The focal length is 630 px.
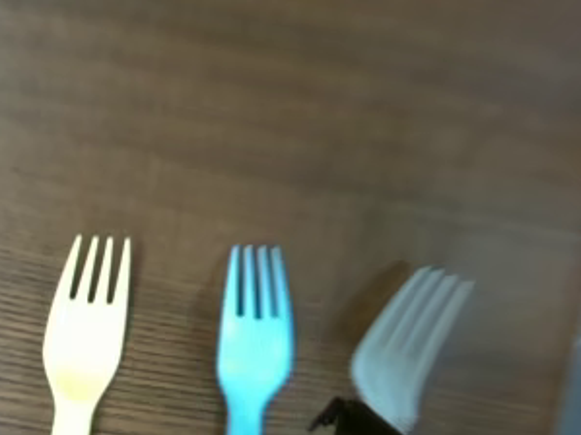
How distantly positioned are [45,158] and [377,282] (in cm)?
12.7

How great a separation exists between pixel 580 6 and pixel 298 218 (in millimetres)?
136

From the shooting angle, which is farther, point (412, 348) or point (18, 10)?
point (412, 348)

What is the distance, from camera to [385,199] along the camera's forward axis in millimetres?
240

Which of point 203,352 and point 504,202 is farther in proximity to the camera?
point 504,202

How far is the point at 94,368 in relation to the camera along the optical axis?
0.20 meters

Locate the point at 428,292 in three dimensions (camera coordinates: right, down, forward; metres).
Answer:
(0.049, 0.027, 0.245)

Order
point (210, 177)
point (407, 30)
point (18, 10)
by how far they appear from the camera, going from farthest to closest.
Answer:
1. point (407, 30)
2. point (210, 177)
3. point (18, 10)

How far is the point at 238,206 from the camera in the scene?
0.22 meters

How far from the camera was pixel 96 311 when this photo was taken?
0.662 ft

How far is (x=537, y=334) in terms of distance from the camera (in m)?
0.27

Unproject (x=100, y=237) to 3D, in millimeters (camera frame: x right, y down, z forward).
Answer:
(-64, 7, 204)

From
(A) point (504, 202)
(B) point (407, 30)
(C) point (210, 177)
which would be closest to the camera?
(C) point (210, 177)

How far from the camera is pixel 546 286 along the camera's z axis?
26.8 centimetres

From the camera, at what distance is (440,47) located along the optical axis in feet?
0.79

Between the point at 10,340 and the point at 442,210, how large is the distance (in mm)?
161

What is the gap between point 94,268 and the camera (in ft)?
0.67

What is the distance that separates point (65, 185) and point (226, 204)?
55 mm

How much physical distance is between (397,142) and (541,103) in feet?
0.20

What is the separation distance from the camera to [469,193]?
0.826ft

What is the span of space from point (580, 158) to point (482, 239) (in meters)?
0.05

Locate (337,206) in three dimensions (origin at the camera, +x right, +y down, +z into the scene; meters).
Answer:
(0.015, -0.004, 0.233)

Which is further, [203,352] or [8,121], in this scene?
[203,352]
